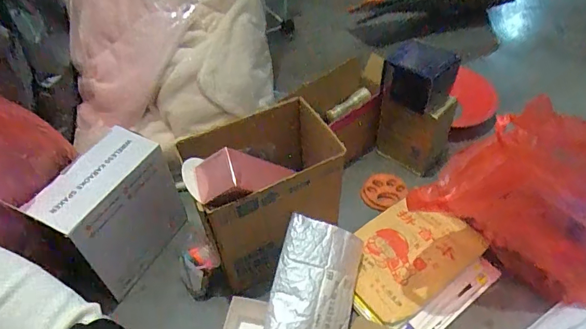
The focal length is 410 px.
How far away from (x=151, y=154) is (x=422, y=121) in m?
0.415

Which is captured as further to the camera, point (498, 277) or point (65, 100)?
point (65, 100)

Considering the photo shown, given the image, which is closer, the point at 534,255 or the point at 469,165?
the point at 469,165

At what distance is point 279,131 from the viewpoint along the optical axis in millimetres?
519

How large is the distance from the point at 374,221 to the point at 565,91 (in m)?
0.803

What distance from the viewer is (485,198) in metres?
0.406

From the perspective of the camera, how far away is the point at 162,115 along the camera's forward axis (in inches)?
23.80

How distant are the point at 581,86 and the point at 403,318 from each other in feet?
2.979

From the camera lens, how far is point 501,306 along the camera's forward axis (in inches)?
20.63

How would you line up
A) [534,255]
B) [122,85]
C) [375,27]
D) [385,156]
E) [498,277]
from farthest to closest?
[375,27]
[385,156]
[122,85]
[498,277]
[534,255]

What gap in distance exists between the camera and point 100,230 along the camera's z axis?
46.1 cm

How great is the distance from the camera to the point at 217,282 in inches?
20.67

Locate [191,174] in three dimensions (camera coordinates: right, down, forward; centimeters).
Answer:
(-10.3, 1.0, 41.5)

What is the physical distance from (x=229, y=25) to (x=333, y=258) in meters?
0.392

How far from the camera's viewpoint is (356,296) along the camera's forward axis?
0.508m

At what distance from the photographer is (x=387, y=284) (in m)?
0.522

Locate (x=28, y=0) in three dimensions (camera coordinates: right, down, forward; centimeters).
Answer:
(-33.9, -21.0, 52.3)

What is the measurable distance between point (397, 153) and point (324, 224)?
0.257 m

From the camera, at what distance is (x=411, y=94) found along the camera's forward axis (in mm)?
630

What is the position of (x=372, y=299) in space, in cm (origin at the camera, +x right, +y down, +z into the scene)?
(9.9, 16.8, 50.8)

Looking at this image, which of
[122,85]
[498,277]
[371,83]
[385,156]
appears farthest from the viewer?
[371,83]

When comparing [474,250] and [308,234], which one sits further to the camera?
[474,250]

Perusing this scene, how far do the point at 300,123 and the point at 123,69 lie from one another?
270 mm
